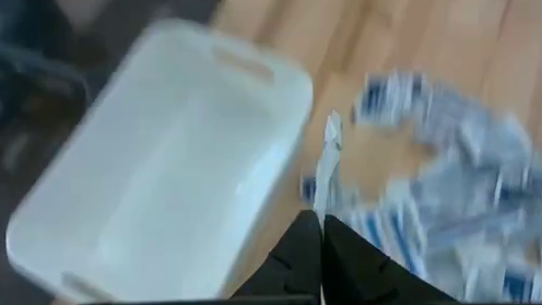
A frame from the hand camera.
Operator: Distance from camera: which is greater, the surface at 539,284 or the surface at 32,96?
Robot: the surface at 32,96
Operator: Does the surface at 70,235 appear deeper in the image than the surface at 36,31?
Robot: no
Operator: how far is the surface at 174,133 from the surface at 539,284 in real life
Robot: about 31.9 cm
Operator: For the log: distance between the surface at 36,31 and the surface at 162,165?
Robot: about 17.7 cm
Operator: Give the depth of the surface at 162,165 relative to the camera.
Robot: about 31.9 cm
Operator: How far is it from the surface at 32,96 over to the surface at 70,235?
Robot: about 18.8 cm
Operator: Please report the distance between the lens and the surface at 174,133.
Robot: about 32.9 cm
